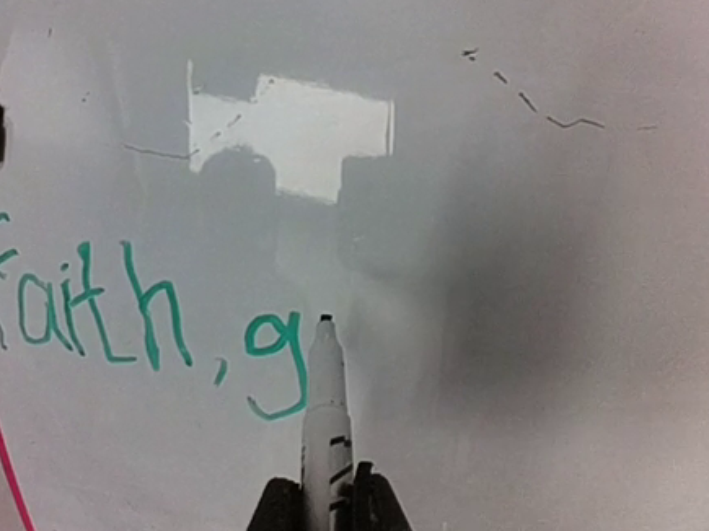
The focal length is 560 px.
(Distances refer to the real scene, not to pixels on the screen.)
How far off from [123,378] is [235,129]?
102 millimetres

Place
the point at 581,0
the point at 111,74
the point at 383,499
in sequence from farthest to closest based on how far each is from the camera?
the point at 111,74 > the point at 581,0 > the point at 383,499

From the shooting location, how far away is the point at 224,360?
0.592 ft

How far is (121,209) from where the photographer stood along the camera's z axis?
6.53 inches

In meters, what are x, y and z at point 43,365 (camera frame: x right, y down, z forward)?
(-0.120, 0.041, 0.194)

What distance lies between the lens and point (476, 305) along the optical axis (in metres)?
0.162

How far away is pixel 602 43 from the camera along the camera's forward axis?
0.431ft

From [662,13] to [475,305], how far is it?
99mm

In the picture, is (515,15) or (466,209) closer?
(515,15)

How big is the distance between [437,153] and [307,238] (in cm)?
4.4

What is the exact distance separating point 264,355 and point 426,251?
0.062 metres

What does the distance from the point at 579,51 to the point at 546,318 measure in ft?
0.252

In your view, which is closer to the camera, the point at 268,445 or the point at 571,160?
the point at 571,160

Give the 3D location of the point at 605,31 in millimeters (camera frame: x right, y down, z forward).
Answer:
(67, -60, 130)

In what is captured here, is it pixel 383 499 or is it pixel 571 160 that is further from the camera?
pixel 571 160

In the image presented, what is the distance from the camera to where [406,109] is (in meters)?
0.144

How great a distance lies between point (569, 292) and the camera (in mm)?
157

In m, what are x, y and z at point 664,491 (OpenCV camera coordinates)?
(0.116, 0.086, 0.180)

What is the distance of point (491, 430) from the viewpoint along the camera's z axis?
0.177 meters

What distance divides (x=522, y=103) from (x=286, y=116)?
0.210ft

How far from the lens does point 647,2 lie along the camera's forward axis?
12.5 centimetres

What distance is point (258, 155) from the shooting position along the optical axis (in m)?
0.154

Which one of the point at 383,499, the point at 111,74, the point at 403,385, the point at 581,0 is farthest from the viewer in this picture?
the point at 403,385
